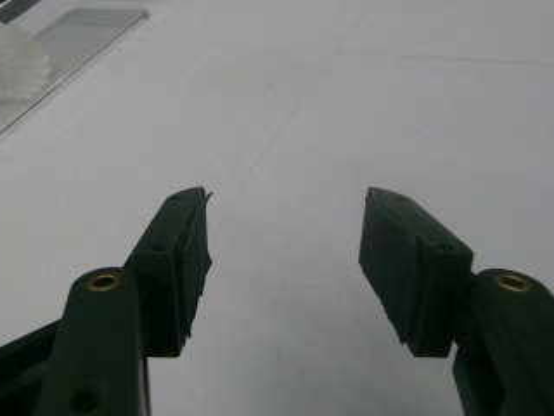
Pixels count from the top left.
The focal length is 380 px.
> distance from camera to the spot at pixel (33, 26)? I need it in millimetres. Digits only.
465
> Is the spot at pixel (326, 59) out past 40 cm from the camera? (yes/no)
no
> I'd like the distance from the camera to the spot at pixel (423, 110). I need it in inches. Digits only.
8.6
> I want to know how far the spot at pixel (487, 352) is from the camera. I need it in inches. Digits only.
2.6
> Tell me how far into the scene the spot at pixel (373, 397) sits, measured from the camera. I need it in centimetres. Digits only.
13.2
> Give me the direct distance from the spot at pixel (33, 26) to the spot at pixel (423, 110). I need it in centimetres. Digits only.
50.1
